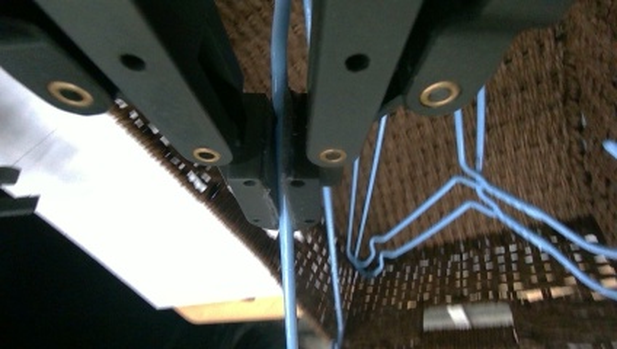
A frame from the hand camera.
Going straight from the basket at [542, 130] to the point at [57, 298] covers 135 centimetres.
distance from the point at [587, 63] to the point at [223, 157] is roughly 23 centimetres
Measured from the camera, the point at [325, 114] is 7 centimetres away.
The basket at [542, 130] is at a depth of 25 centimetres.
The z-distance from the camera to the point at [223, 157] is 8 centimetres.
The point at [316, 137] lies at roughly 7 centimetres from the camera.
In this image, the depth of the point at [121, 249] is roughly 59 centimetres.
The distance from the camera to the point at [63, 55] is 5 centimetres.
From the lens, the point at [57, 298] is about 102 centimetres away.
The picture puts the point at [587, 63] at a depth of 19 centimetres.
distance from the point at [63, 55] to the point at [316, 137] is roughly 5 centimetres
